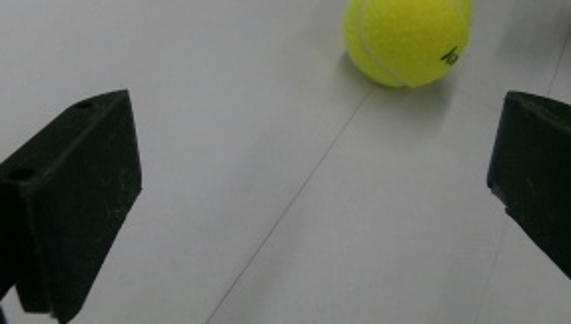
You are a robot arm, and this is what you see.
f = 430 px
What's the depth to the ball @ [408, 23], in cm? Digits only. 20.1
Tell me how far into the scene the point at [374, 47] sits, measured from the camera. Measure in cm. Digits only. 21.1
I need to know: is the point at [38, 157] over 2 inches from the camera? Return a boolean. true
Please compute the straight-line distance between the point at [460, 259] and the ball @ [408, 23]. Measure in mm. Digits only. 111
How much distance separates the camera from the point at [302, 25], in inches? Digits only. 10.6
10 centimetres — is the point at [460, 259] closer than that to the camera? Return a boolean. false
